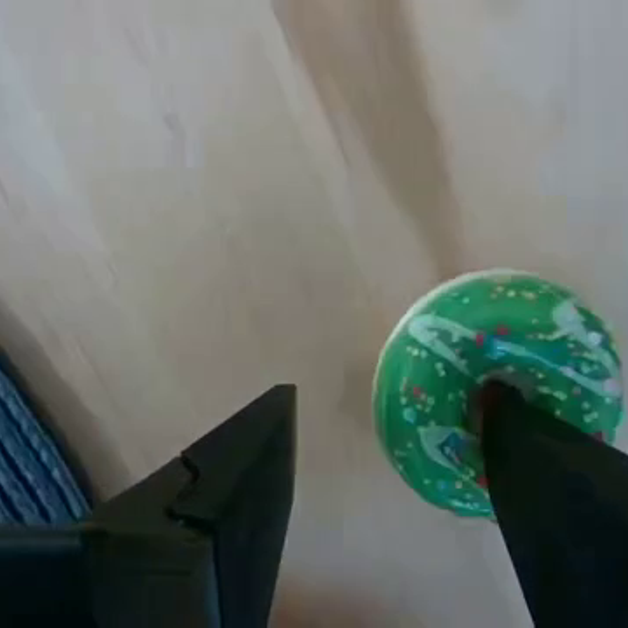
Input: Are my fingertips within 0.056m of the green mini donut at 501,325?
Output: yep
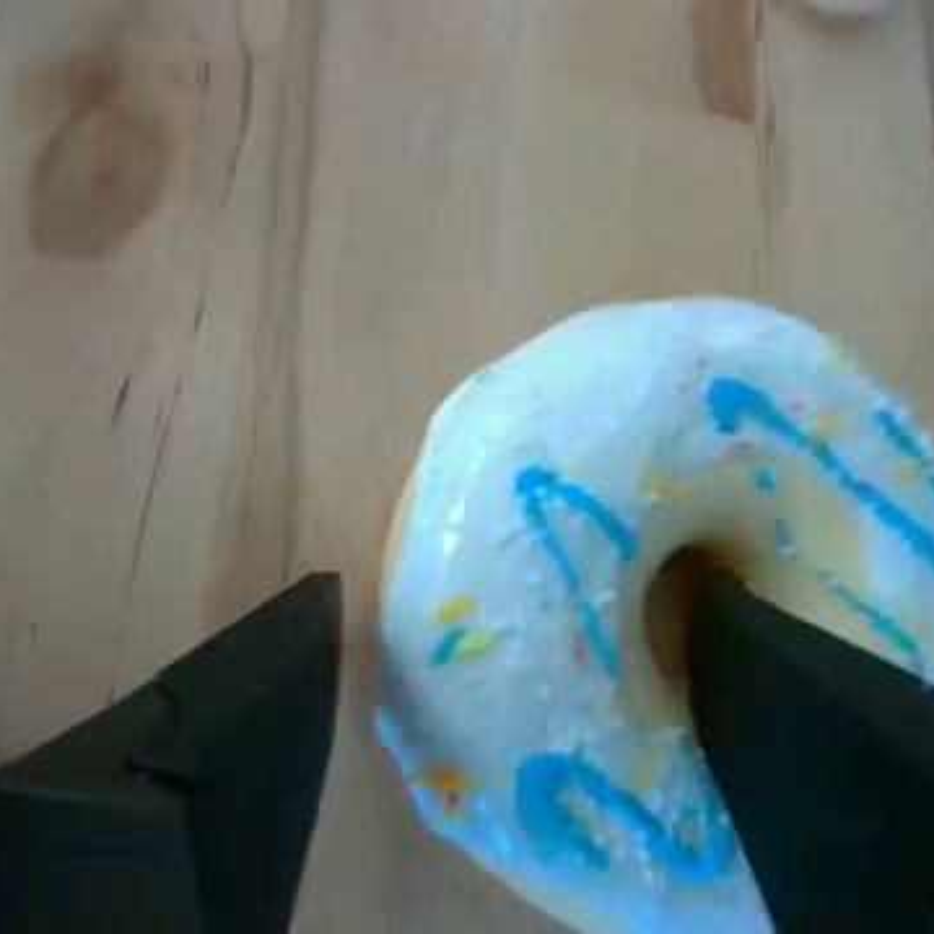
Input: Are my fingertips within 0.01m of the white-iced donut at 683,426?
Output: nope
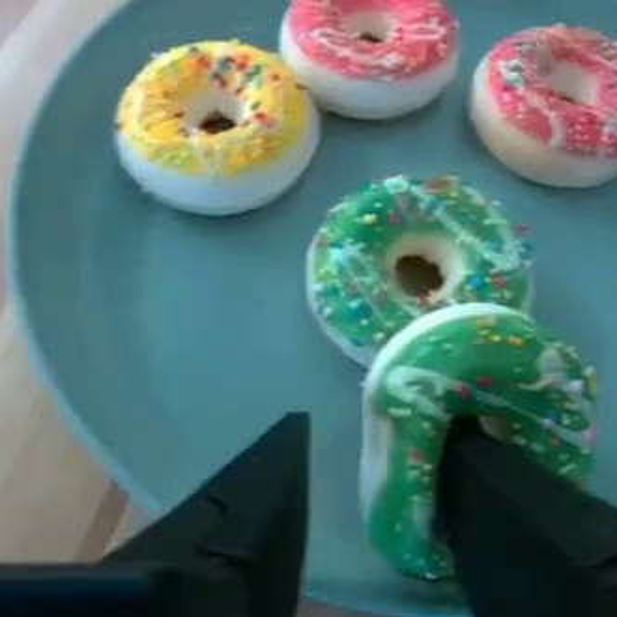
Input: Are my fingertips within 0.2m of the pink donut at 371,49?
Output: yep
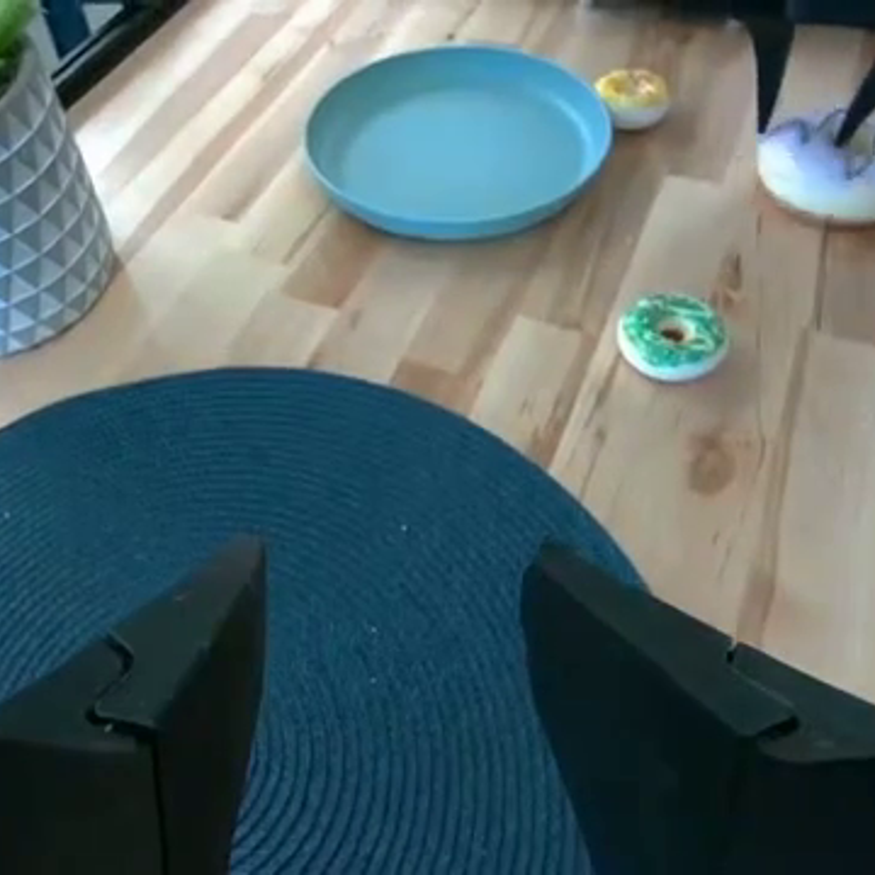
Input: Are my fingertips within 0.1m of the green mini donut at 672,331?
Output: nope
